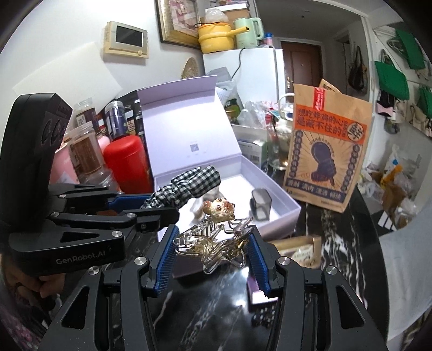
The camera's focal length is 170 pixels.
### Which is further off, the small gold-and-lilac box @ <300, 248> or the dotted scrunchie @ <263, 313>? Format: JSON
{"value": "small gold-and-lilac box"}

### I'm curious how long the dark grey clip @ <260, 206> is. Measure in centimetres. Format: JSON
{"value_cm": 6.2}

